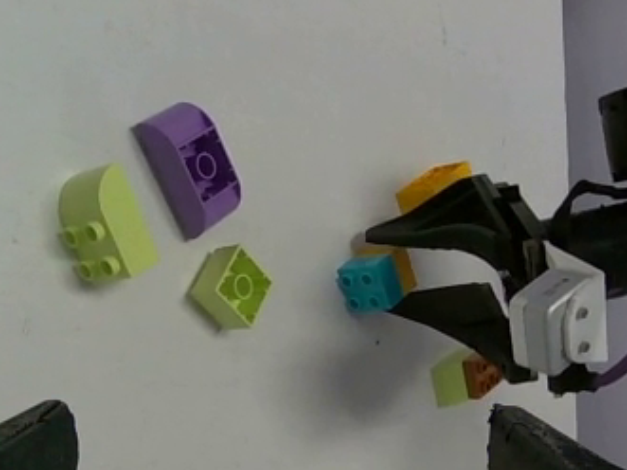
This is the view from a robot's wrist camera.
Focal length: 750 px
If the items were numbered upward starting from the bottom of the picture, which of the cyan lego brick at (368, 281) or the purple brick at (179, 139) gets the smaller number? the cyan lego brick
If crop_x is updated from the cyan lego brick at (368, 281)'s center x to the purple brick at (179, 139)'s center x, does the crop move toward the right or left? left
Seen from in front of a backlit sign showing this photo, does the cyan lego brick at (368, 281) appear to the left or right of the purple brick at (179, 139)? right
